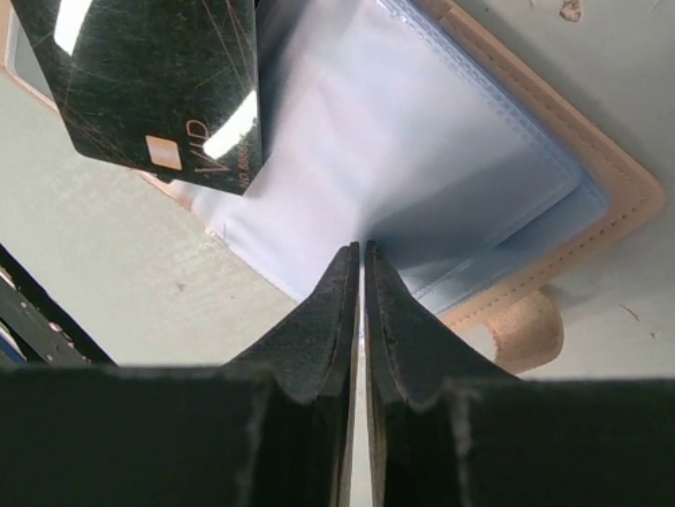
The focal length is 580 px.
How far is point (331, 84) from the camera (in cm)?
12.6
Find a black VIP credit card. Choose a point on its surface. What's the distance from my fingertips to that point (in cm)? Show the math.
Where the fingertips would meet: pixel (360, 257), depth ≈ 14.9 cm
Black VIP credit card: pixel (137, 12), depth ≈ 11.6 cm
Ahead = object depth − fingertip depth = 11.6 − 14.9 = -3.3 cm
Right of the fingertips ≈ -4.4 cm
Down from the fingertips ≈ -5.3 cm
Straight-line distance = √(ahead² + right² + down²) = √((-3.3)² + (-4.4)² + (-5.3)²) = 7.6 cm
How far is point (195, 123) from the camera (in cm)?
13.7
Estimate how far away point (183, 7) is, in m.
0.113
